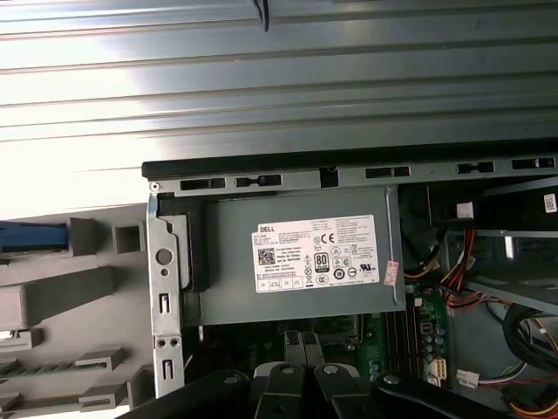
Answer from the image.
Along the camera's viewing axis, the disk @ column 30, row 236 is 28.0 centimetres out.
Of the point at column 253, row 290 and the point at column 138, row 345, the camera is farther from the point at column 138, row 345.
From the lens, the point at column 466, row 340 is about 36.4 centimetres away.
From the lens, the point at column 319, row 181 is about 20.8 centimetres away.
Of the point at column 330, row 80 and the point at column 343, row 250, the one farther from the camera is the point at column 330, row 80.
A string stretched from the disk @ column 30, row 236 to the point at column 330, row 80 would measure 32.7 centimetres.
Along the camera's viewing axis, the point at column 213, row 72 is 38.2 centimetres out.
